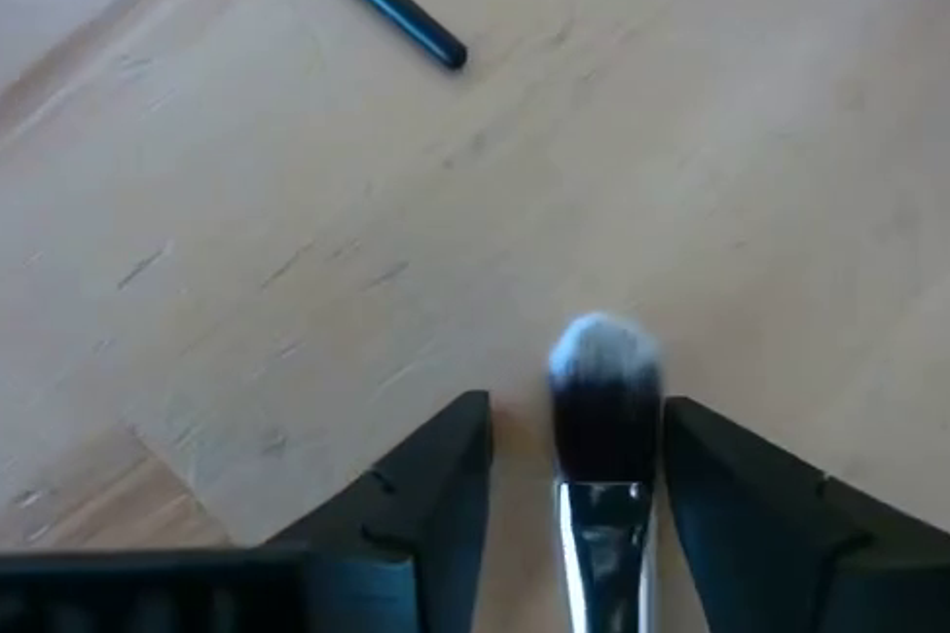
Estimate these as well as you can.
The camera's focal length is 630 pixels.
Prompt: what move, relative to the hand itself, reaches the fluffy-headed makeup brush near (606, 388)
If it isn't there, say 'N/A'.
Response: Right by 0.3 cm, then up by 0.9 cm, then back by 0.5 cm

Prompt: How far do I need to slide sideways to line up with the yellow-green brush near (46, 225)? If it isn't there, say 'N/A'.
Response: N/A

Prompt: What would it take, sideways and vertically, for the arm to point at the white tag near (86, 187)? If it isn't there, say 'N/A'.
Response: N/A

